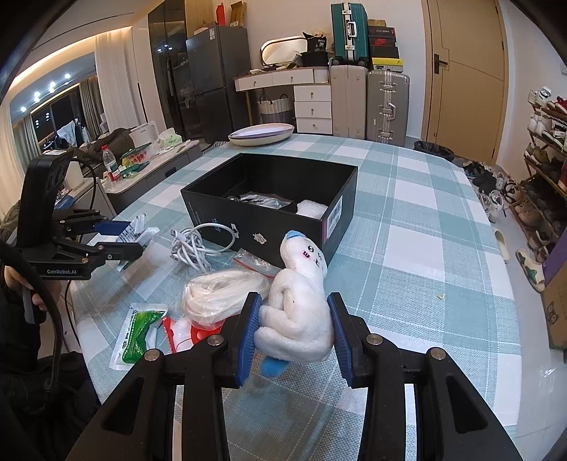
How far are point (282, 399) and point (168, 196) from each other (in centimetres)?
41.4

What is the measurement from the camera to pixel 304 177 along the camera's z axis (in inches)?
10.86

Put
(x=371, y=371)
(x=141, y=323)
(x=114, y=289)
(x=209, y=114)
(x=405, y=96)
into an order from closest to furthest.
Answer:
(x=371, y=371)
(x=141, y=323)
(x=114, y=289)
(x=405, y=96)
(x=209, y=114)

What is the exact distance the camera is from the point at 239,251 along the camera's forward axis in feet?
0.788

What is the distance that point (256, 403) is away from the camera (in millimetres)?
130

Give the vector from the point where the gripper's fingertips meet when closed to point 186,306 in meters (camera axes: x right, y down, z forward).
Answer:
(-0.084, 0.010, 0.019)

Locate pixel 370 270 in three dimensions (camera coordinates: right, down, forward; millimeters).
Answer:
(80, 25, 218)

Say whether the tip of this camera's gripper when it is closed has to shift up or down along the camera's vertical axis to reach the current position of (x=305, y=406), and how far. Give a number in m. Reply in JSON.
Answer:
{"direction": "down", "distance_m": 0.081}

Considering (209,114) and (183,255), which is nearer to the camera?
(183,255)

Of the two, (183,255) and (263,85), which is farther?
(263,85)

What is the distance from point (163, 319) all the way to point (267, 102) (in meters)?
2.106

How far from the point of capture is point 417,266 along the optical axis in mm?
214

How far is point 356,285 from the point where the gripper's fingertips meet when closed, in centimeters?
9.7

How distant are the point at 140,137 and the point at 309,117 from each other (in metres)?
1.415

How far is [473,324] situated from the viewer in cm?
15.2

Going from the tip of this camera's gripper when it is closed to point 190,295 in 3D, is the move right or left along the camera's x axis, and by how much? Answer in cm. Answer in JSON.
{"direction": "left", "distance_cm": 8.2}

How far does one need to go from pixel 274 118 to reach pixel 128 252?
2066mm

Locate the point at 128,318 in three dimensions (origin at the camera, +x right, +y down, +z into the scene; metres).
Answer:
(-0.184, 0.081, 0.179)

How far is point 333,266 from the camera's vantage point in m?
0.226

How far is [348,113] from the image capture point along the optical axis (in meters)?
1.559

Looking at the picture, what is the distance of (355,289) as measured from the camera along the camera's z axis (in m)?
0.202

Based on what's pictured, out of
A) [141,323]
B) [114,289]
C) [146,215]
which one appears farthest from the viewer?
[146,215]

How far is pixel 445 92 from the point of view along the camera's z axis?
4.312 ft

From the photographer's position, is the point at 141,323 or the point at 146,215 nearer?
the point at 141,323

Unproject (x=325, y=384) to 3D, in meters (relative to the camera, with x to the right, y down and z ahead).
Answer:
(0.024, 0.105, 0.140)

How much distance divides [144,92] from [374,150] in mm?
3545

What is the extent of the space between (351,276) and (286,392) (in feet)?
0.416
